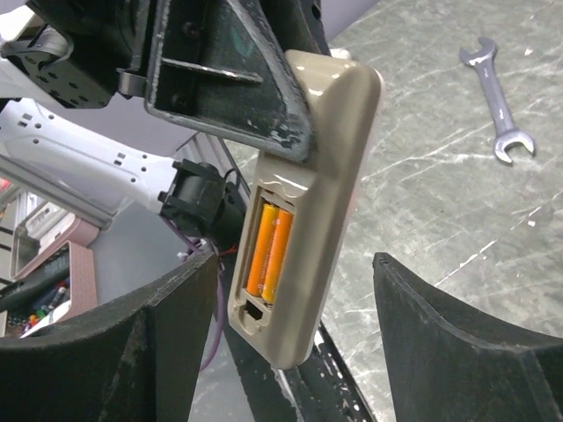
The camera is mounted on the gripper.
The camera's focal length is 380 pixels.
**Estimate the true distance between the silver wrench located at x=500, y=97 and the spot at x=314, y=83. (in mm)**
449 millimetres

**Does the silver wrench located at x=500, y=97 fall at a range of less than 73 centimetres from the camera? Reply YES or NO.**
YES

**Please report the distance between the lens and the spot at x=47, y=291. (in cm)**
77.9 centimetres

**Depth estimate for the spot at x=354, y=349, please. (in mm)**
428 millimetres

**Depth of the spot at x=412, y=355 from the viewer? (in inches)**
3.4 inches

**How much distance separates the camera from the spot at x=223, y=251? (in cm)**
57.8 centimetres

